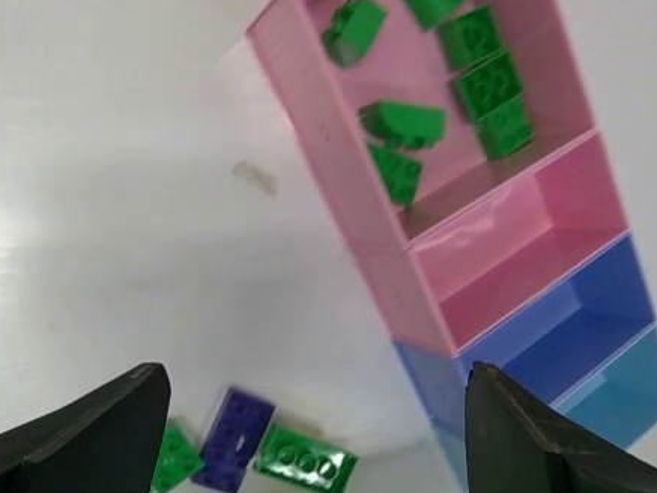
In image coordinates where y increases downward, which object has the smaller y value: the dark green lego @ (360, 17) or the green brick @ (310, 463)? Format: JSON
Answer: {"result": "the dark green lego"}
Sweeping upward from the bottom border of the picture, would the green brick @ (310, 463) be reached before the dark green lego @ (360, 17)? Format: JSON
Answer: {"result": "yes"}
